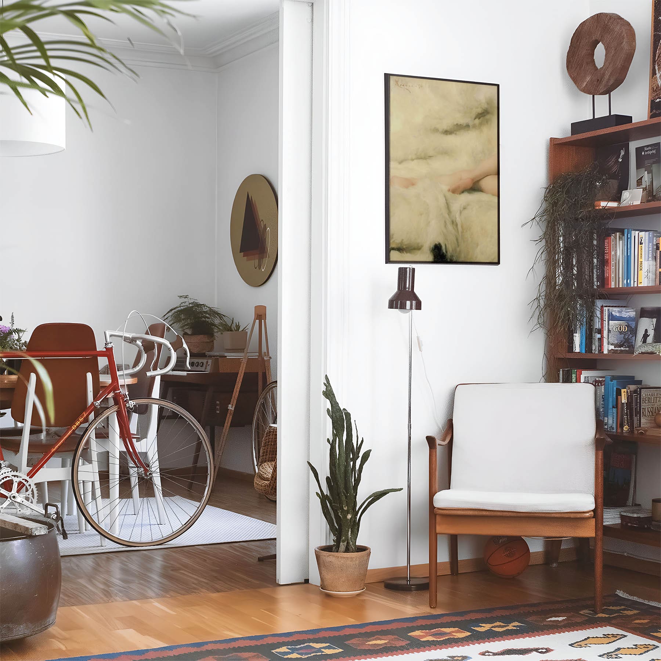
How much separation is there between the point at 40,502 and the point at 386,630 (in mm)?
2903

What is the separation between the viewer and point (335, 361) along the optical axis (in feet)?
11.6

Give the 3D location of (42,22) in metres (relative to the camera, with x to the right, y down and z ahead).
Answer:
(-1.99, -2.13, 6.09)

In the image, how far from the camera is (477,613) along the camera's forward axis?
3119 millimetres

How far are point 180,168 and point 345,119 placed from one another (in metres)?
3.65

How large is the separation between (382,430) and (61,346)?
1.56 metres

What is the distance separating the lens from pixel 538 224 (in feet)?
13.2

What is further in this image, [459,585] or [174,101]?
[174,101]

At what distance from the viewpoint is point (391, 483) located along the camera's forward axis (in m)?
3.65

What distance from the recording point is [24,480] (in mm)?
3760

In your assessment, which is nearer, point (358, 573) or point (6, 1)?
point (358, 573)

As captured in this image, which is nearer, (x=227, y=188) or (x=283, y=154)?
(x=283, y=154)

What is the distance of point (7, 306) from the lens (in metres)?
6.29

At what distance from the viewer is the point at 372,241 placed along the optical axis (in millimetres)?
3629

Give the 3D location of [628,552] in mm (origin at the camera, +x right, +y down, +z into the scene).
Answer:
(1312, 979, 3893)

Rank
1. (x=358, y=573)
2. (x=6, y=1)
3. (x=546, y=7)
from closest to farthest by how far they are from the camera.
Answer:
(x=358, y=573), (x=546, y=7), (x=6, y=1)

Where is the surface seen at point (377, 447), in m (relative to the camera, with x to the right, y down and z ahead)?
(0.19, 0.48, 3.63)

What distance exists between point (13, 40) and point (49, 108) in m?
2.81

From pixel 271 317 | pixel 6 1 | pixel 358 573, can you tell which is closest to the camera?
pixel 358 573

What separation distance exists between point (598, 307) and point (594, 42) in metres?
1.18

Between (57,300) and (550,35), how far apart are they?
403 centimetres

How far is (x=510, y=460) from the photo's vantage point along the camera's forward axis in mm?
3566

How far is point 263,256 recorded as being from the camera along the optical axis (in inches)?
247
